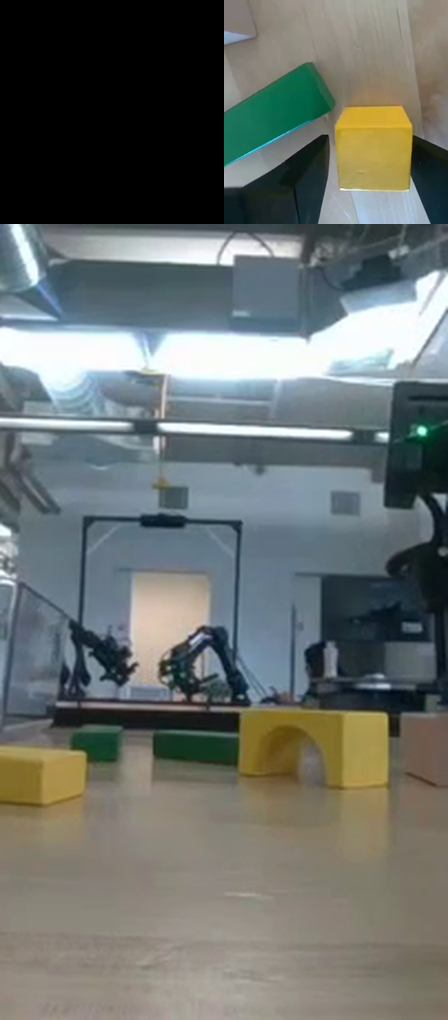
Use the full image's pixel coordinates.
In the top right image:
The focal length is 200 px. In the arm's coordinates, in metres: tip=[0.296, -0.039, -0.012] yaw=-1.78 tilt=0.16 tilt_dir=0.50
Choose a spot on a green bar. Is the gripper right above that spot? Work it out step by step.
Green bar: at (261, 133)
Where the gripper would land: (370, 144)
Offset right in the image ≈ -0.053 m
Offset up in the image ≈ 0.009 m
Image right, in the arm's axes = (cos(yaw), sin(yaw)) = (cos(-1.78), sin(-1.78)) = (-0.208, -0.978)
Image up, in the arm's axes = (-sin(yaw), cos(yaw)) = (0.978, -0.208)
Move = offset right * image right + offset up * image up = -0.053 * (-0.208, -0.978) + 0.009 * (0.978, -0.208) = (0.020, 0.050) m
New position = tip + move = (0.296, -0.039) + (0.020, 0.050) = (0.316, 0.011) m
Distance to move = sqrt(0.020^2 + 0.050^2) = 0.054 m
Lined up (within 0.02 m)? 0.054 >= 0.02, so no
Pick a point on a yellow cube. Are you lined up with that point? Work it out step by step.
Yellow cube: at (373, 146)
Where the gripper would land: (370, 144)
Offset right in the image ≈ 0.002 m
Offset up in the image ≈ 0.012 m
Image right, in the arm's axes = (cos(yaw), sin(yaw)) = (cos(-1.78), sin(-1.78)) = (-0.208, -0.978)
Image up, in the arm's axes = (-sin(yaw), cos(yaw)) = (0.978, -0.208)
Move = offset right * image right + offset up * image up = 0.002 * (-0.208, -0.978) + 0.012 * (0.978, -0.208) = (0.011, -0.004) m
New position = tip + move = (0.296, -0.039) + (0.011, -0.004) = (0.307, -0.043) m
Distance to move = sqrt(0.011^2 + (-0.004)^2) = 0.012 m
Lined up (within 0.02 m)? 0.012 < 0.02, so yes
